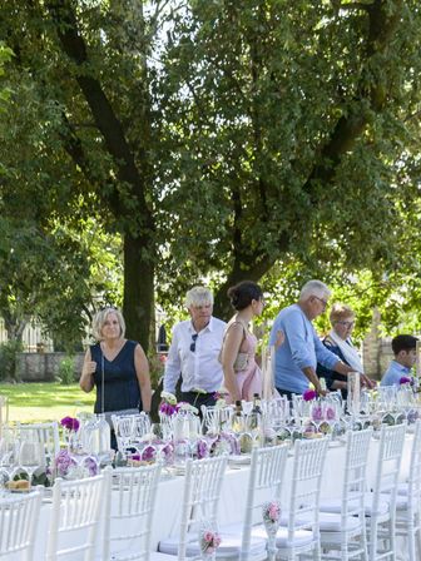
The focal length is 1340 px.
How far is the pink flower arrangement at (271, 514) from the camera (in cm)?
667.6
